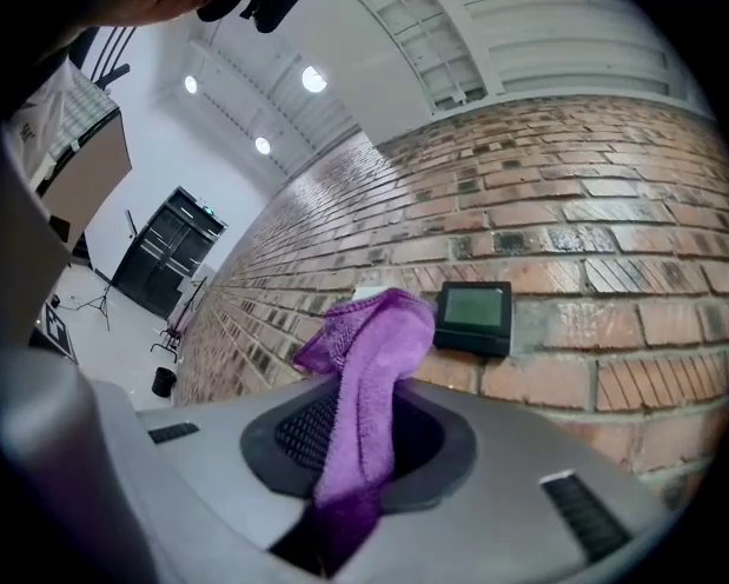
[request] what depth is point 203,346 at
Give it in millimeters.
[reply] 1026mm
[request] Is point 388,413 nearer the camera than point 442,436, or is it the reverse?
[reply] point 442,436
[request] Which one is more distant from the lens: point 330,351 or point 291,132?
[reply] point 291,132
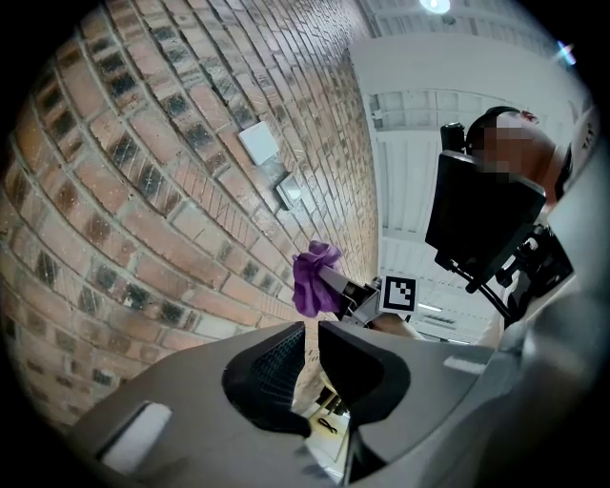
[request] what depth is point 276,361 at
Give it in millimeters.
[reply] 71mm
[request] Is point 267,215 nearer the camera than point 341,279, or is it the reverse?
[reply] point 341,279
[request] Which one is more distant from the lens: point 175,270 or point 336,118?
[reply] point 336,118
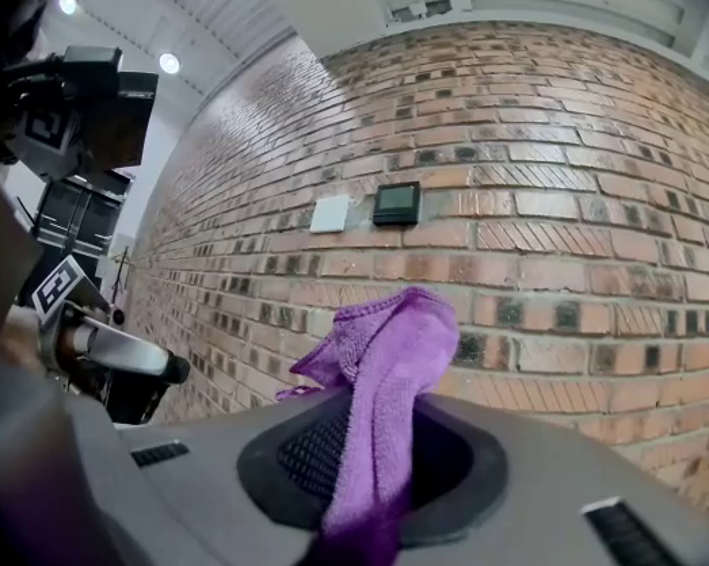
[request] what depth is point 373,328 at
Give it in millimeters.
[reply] 99mm
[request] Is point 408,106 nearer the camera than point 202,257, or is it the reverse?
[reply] point 408,106
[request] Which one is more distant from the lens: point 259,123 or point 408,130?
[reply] point 259,123
